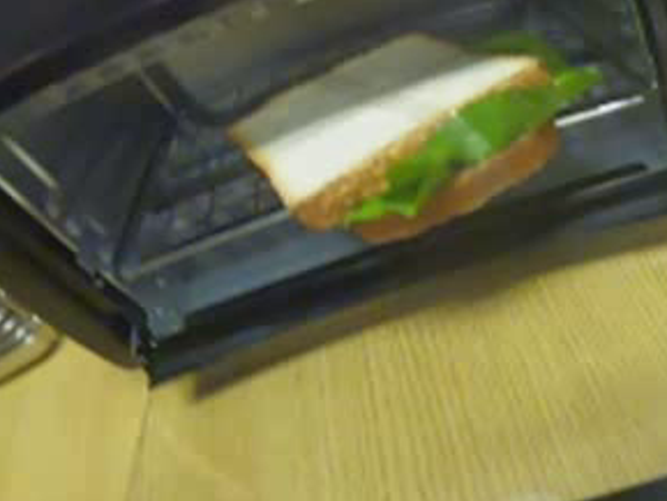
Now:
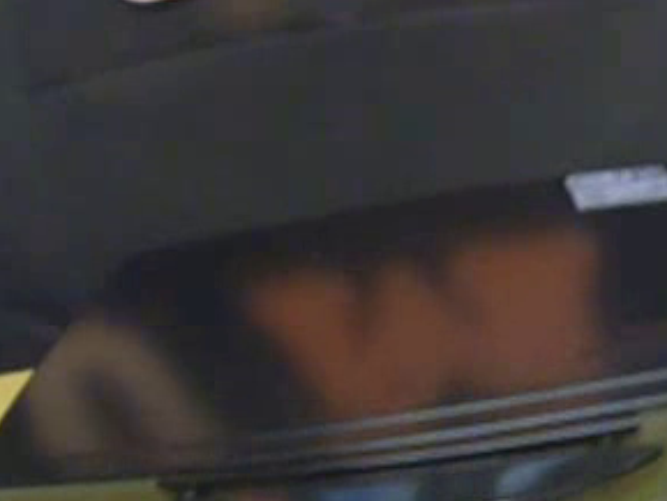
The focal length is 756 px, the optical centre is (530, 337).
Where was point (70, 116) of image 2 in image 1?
out of view
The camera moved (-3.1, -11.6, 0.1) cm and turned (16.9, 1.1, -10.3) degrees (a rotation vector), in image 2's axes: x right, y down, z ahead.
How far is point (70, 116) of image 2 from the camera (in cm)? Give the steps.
Match in image 1: out of view, so can't triangulate
Estimated depth ≈ 57.6 cm
